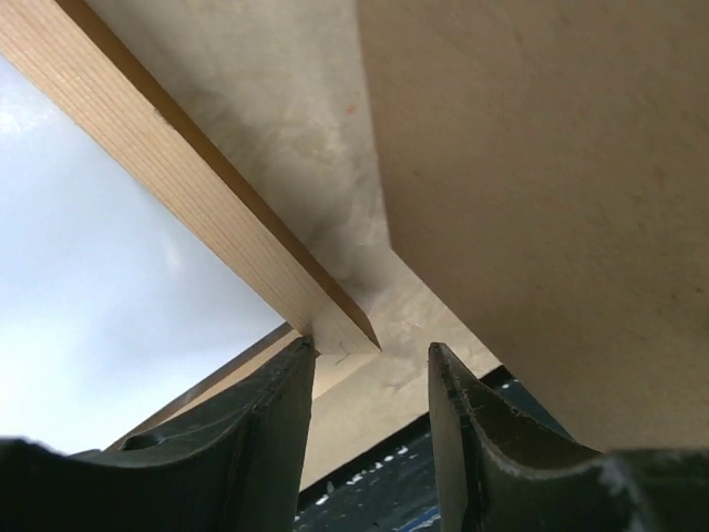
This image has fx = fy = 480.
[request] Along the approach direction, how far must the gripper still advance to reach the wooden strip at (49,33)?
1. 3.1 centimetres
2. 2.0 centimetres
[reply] 2. 2.0 centimetres
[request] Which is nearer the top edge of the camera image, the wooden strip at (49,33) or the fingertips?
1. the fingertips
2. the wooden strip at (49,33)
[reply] 2. the wooden strip at (49,33)
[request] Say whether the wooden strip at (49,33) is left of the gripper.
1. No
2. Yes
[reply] 2. Yes
